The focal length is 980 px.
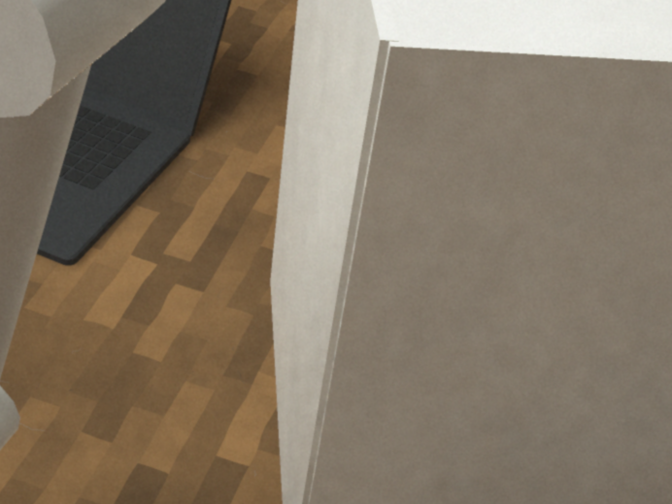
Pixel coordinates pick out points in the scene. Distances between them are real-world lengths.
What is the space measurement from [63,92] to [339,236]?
0.640ft

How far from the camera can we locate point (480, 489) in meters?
0.631

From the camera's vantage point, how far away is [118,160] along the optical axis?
1.017 metres

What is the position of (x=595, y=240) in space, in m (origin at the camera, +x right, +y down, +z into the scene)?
(0.128, -0.006, 0.478)

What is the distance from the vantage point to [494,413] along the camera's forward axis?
22.54 inches

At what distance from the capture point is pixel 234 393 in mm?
834

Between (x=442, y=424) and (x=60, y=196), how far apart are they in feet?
1.770

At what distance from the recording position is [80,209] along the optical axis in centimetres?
95.9

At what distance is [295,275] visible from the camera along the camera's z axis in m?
0.701

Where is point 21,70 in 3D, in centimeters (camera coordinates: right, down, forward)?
(-9.3, -5.4, 28.9)

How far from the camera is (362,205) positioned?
0.449m

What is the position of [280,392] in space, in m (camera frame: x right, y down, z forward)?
(-0.046, 0.116, 0.805)

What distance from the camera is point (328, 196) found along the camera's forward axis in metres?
0.534

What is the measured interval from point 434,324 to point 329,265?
2.54 inches

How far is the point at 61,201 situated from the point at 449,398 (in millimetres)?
542

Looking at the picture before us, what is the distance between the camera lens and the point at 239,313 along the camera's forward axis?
901 millimetres

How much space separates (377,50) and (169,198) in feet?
2.083
